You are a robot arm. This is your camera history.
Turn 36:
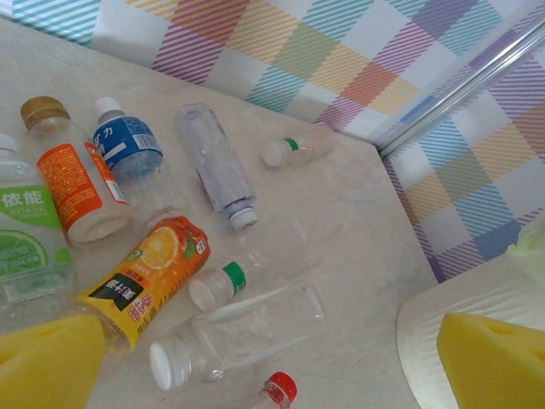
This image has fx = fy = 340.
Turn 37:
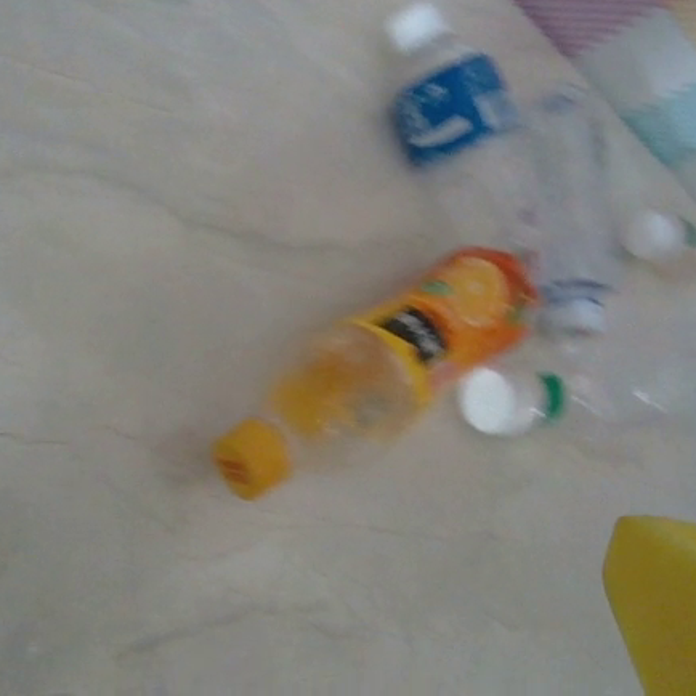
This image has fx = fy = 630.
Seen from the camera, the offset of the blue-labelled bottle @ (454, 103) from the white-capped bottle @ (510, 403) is 2.6 cm left, 16.9 cm up and 1.6 cm forward.
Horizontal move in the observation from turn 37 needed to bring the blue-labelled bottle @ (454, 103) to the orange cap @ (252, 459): left.
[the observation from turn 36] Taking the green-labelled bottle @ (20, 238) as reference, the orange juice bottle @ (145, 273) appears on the right side in the photo.
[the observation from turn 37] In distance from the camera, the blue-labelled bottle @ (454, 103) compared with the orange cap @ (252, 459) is farther.
